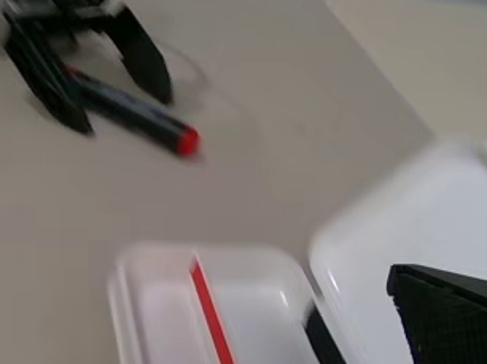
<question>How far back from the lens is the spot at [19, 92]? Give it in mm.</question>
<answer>381 millimetres</answer>
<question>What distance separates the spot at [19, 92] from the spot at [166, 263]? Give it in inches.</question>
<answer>6.6 inches</answer>
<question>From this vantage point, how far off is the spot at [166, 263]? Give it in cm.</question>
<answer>29.0 centimetres</answer>
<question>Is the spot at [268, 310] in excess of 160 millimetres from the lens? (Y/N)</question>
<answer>Y</answer>
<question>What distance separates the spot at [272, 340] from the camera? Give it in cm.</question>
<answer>26.7 centimetres</answer>
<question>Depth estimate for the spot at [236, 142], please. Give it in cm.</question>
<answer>39.7 centimetres</answer>
